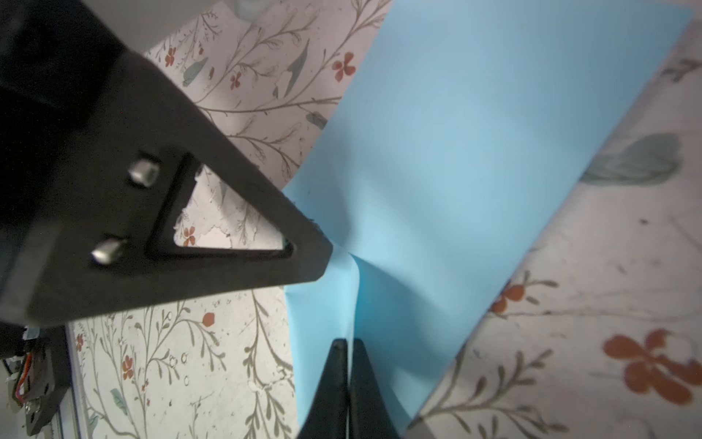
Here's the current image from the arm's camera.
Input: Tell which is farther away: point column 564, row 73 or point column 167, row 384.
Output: point column 167, row 384
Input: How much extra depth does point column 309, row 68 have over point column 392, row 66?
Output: about 1.0 in
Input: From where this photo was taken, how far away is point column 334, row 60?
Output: about 5.0 in
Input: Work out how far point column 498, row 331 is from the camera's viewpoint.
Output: about 3.1 in
